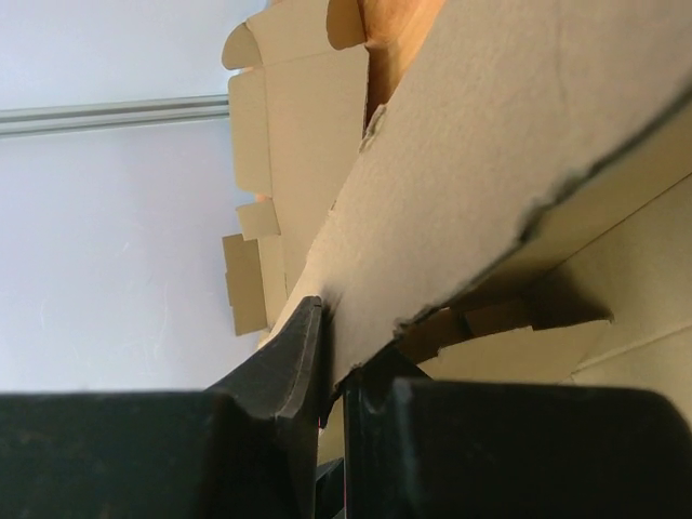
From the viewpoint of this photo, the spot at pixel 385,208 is 11.8 centimeters away.
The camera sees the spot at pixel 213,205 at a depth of 79.8 centimeters.
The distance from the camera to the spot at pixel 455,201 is 9.0 centimeters.
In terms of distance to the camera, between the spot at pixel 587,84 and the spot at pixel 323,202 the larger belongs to the spot at pixel 323,202.
